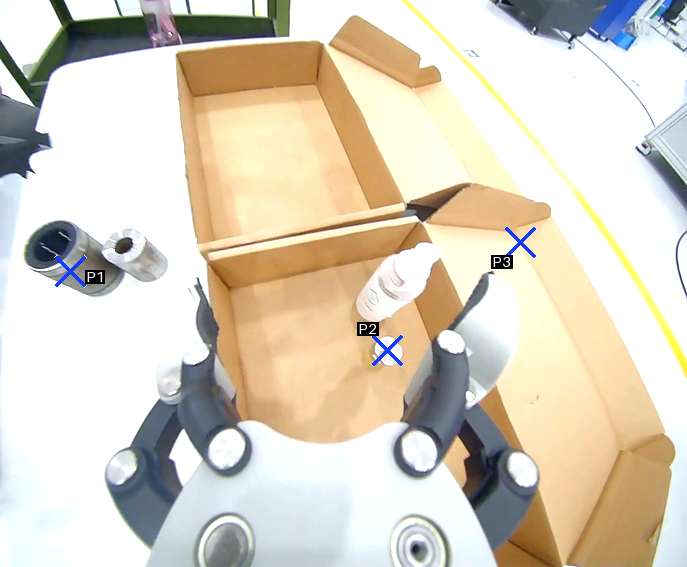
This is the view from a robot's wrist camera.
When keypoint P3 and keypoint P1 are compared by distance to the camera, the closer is keypoint P1.
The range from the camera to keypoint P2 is 23.2 centimeters.
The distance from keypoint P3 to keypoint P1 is 53.6 centimeters.
